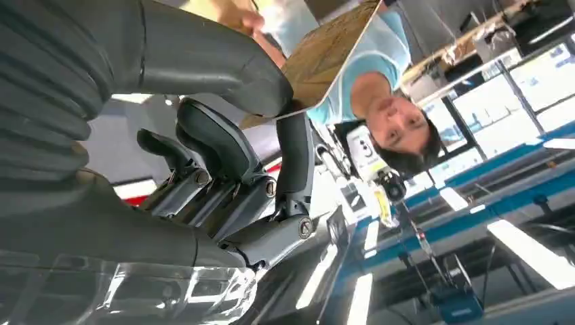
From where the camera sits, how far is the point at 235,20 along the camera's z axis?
51.4 cm

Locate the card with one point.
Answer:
(326,54)

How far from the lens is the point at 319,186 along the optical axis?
7357 mm

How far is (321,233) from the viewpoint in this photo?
7.355 metres

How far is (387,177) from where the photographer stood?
212.4 cm

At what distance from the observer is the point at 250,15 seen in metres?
0.501
